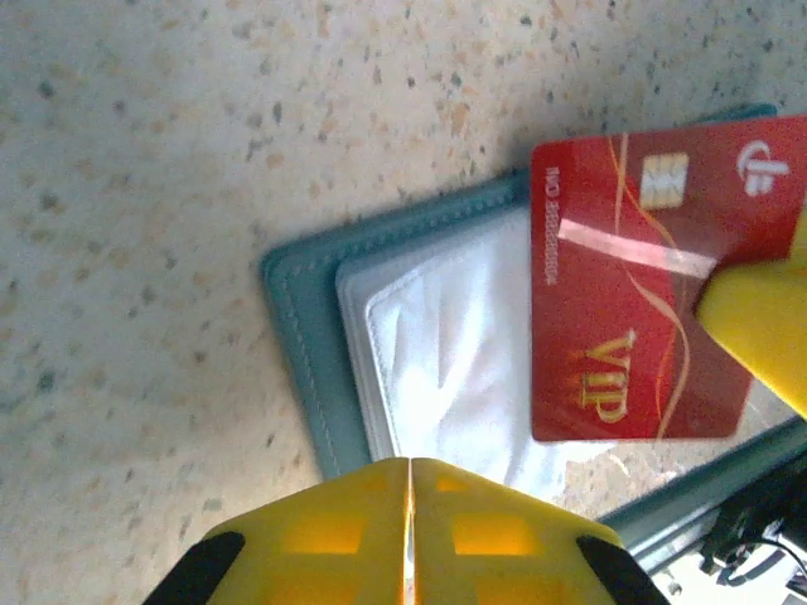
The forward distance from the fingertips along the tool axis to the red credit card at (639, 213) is 3.7 cm.
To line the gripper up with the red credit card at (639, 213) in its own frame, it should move 4.9 cm to the right and 4.2 cm up.
